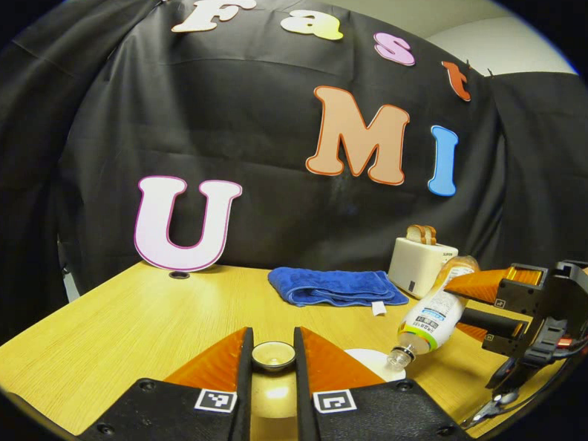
Q1. What is the depth value of point [148, 338], in millimetres? A rough figure will do. Return JSON.
A1. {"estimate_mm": 251}

Q2. Work out whether point [434, 362] or point [99, 207] is the more distant one. Return JSON.
A2. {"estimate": "point [99, 207]"}

Q3. Guess how far point [427, 257] is from the lens. Give it in millimetres. A rough figure will do. Return JSON.
A3. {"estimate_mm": 613}

Q4. Calculate the distance from point [99, 207] to point [427, 257]. Give it in millimetres. A rough figure will do. Return JSON.
A4. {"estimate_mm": 1015}

Q5. How far back from the lens is point [306, 99], in millimetres? A rough figure will do. Return JSON.
A5. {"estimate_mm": 683}

Q6. At what distance from the camera does point [142, 190] appear, in millimetres? A rough figure will do. Return JSON.
A6. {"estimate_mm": 626}

